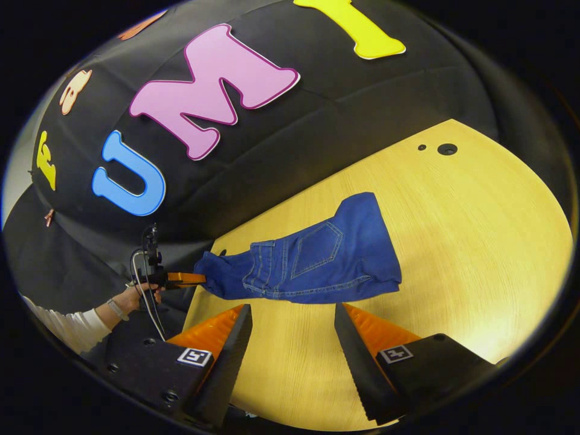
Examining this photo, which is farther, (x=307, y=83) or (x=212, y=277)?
(x=212, y=277)

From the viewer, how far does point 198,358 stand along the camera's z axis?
59mm

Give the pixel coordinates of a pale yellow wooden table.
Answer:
[472,241]

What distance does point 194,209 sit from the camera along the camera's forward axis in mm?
650

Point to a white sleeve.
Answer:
(67, 326)

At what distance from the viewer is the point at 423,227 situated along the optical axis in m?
0.290

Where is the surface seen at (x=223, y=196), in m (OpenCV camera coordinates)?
(-0.223, -0.081, 0.621)

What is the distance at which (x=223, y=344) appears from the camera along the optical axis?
0.275 feet

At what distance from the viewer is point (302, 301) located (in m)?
0.349

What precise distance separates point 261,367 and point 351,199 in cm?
46.0

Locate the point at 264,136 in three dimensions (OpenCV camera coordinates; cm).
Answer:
(-6.5, -23.9, 45.7)

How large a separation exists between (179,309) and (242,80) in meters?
1.061

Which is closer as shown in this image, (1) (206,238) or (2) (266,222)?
(2) (266,222)

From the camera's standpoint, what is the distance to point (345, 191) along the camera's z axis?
0.506 metres

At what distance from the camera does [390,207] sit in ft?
1.219

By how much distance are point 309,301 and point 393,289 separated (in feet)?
0.533

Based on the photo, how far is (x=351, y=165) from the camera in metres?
0.559

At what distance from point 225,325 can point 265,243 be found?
1.201 ft

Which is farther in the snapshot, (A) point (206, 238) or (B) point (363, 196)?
(A) point (206, 238)

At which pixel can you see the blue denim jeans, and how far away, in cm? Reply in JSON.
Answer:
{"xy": [315, 263], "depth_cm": 37.8}
